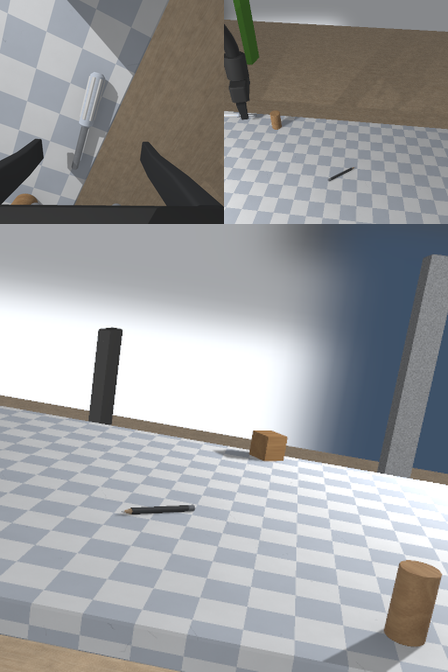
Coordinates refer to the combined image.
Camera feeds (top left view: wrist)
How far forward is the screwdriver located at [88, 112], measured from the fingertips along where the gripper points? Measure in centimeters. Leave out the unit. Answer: 0.8
